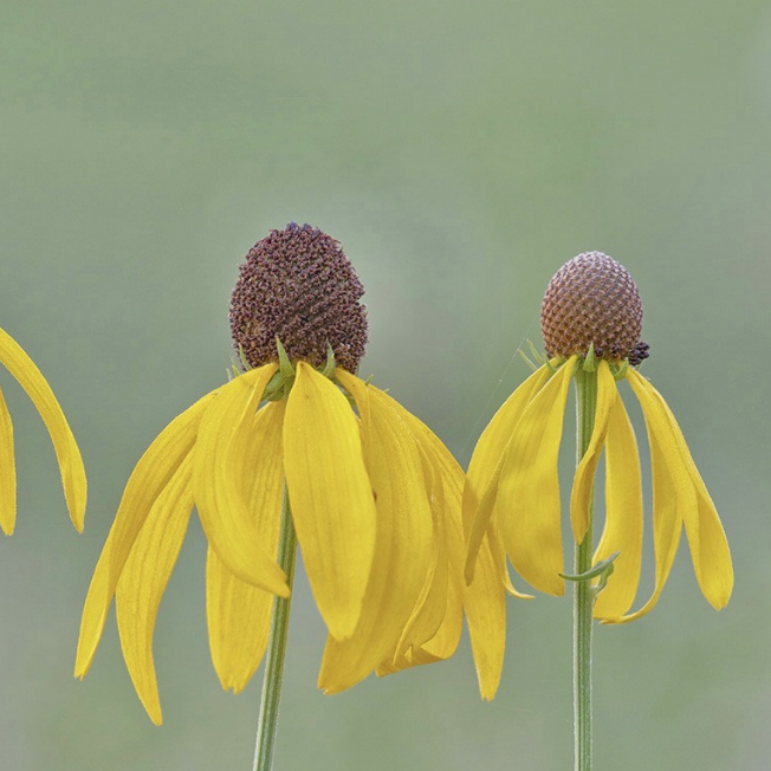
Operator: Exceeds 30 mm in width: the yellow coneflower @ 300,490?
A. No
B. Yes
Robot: B
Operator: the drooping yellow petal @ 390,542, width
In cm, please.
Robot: 1.0 cm
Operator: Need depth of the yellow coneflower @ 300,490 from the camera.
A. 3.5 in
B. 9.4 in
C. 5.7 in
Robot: B
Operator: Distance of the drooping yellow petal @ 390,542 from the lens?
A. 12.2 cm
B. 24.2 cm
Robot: B
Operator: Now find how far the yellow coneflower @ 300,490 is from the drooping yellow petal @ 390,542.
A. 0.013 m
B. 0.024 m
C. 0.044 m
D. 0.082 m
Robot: A
